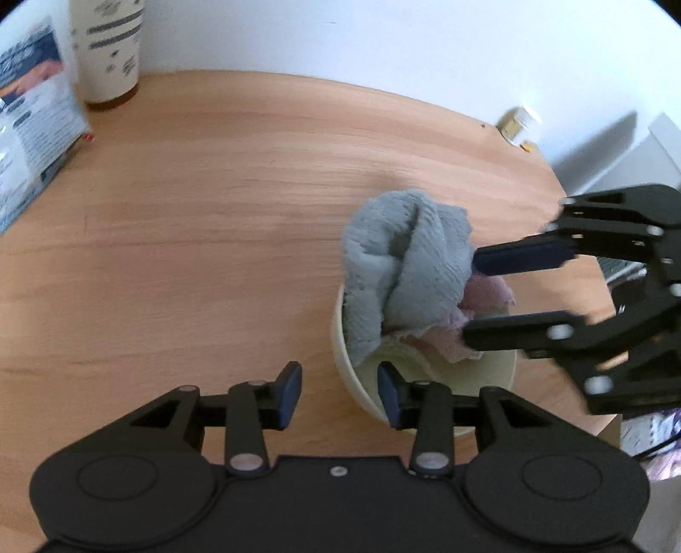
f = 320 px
Query: How far does point (167, 150) lie from the point of view of this shot? Give it in cm.
Result: Approximately 22.9 centimeters.
Query: Is the distance from the camera to point (606, 290) smaller than the distance from the camera to point (242, 154)? Answer yes or no.
Result: No.
Query: So how far away from us is point (344, 445) in this picture? Give it in cm.
Result: About 18.5 centimeters.
Query: Quick one: depth of point (227, 361)? Give it in cm.
Result: Around 18.4 centimeters.
Query: How far from point (606, 290) is point (227, 361)? Give it in cm.
Result: It's about 53.7 centimeters.
Query: How far is point (453, 146) to point (192, 196)? Give it in cm.
Result: Close to 31.7 centimeters.
Query: dist point (167, 150) to point (344, 445)? Give it in cm.
Result: Roughly 27.2 centimeters.
Query: Is point (453, 146) out past 50 centimeters from the camera? Answer yes or no.
Result: No.
